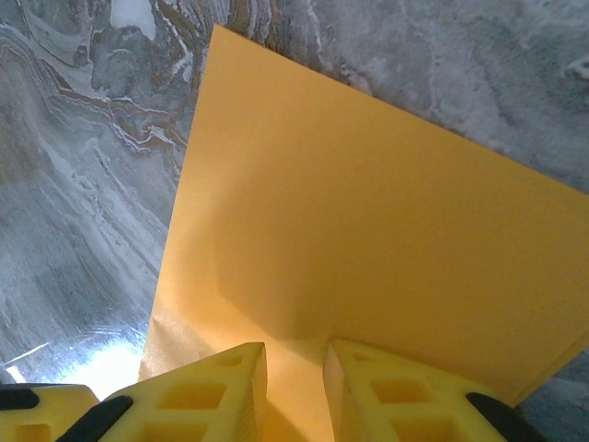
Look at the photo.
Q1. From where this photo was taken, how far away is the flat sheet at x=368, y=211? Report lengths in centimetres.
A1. 7.7 cm

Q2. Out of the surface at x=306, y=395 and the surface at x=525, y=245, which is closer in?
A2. the surface at x=525, y=245

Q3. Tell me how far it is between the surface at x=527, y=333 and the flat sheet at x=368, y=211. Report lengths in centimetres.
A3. 3.7 cm

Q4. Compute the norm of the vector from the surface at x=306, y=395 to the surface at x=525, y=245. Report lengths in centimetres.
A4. 7.1 cm

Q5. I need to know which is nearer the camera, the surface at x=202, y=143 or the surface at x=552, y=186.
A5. the surface at x=552, y=186

